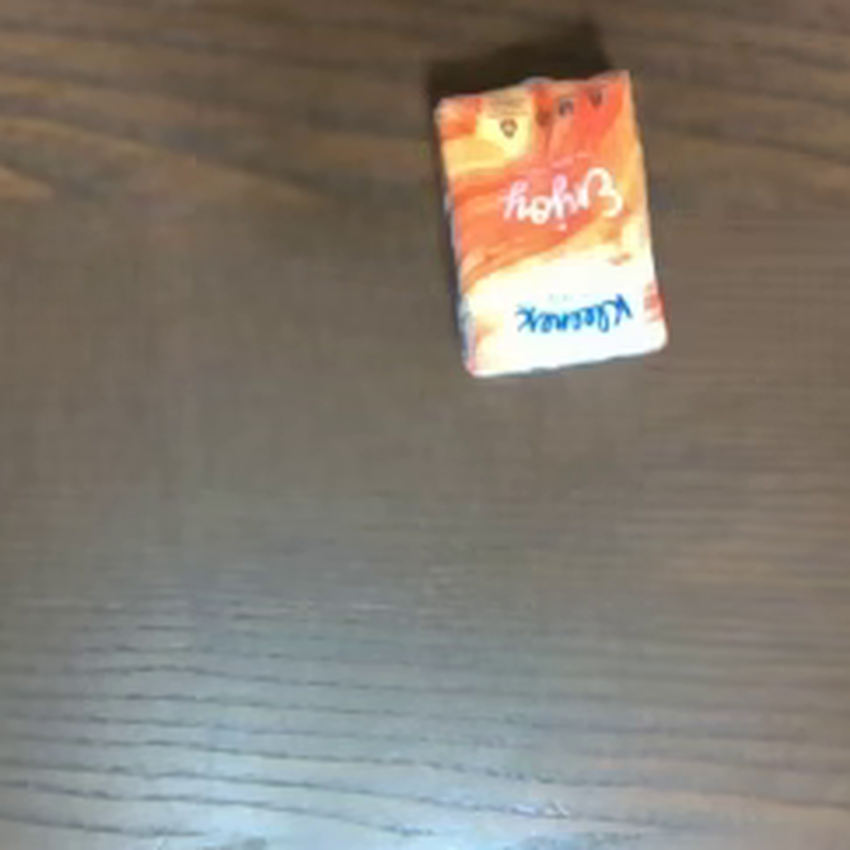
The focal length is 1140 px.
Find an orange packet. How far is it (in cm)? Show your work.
Position in the image: (540, 138)
Opposite edges: (530, 81), (568, 366)
Size in the image = √((568 - 530)² + (366 - 81)²) = 288 px
Physical size ≈ 7.6 cm
Depth = focal length · physical size / size in the image = 1140 · 7.6 / 288 = 30.1 cm
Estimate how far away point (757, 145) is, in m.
0.327
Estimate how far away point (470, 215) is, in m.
0.296
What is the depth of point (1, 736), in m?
0.321
